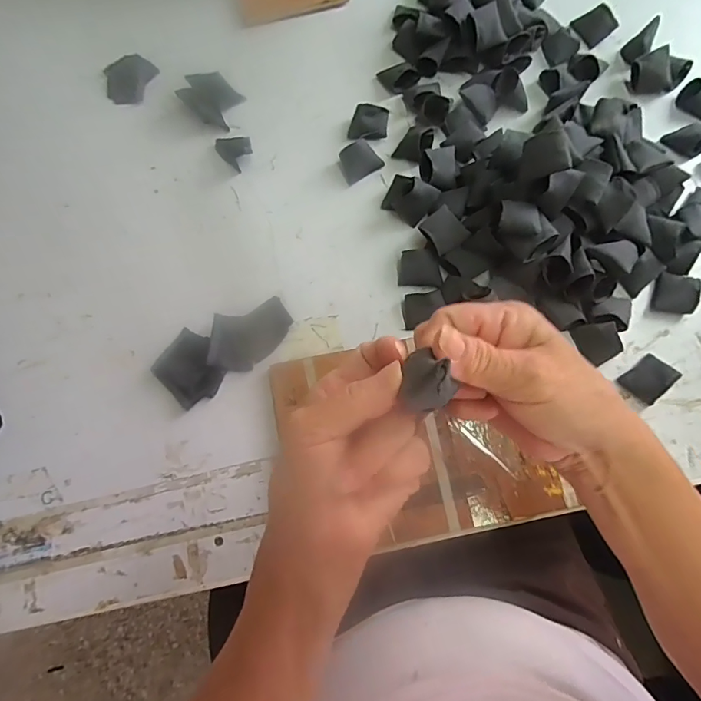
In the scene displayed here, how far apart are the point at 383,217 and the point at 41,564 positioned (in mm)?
470

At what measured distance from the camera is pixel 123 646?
1083 millimetres

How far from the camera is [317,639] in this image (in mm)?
226

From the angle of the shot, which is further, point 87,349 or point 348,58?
point 348,58

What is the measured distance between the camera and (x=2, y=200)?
1.735ft

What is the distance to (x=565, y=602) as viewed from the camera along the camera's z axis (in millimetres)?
423

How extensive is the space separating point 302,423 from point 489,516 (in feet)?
0.853

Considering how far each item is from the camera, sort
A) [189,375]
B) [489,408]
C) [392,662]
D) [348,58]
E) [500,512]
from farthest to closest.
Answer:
[348,58] > [189,375] > [500,512] > [392,662] > [489,408]

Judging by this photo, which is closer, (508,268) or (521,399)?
(521,399)

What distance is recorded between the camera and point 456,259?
44.7 centimetres

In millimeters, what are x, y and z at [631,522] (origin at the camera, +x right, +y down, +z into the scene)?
(149, 91, 237)

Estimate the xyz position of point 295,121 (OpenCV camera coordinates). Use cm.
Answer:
(-6.4, -26.9, 52.4)

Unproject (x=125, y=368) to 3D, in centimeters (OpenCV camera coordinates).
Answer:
(-22.4, 1.8, 44.4)

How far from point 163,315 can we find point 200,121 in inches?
9.49

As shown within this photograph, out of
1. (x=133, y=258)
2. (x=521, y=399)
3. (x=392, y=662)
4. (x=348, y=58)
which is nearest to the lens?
(x=521, y=399)

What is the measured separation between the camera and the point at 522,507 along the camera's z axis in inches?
15.20

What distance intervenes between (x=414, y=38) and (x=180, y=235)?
1.194 ft

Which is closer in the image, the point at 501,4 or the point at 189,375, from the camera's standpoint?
the point at 189,375

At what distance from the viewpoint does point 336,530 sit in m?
0.209

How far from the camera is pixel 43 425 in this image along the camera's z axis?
436mm

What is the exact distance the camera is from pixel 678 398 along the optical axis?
42.1 cm

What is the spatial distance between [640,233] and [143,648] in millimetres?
1316

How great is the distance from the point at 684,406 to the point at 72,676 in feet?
4.505
